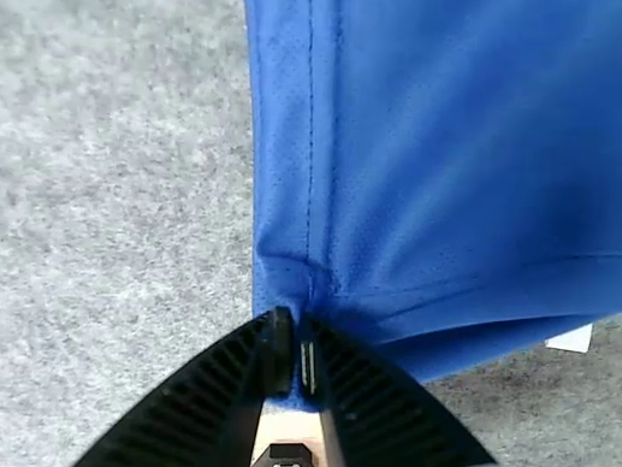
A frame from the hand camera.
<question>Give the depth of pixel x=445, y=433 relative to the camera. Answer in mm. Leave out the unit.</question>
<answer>89</answer>
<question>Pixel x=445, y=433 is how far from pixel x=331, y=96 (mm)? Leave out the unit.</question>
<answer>79</answer>
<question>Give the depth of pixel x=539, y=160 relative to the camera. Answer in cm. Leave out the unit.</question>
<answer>14.1</answer>
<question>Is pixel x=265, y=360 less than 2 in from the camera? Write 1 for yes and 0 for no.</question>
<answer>0</answer>
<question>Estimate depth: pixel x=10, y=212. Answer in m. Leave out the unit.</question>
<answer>0.158</answer>
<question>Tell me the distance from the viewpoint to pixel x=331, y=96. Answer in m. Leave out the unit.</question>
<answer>0.130</answer>
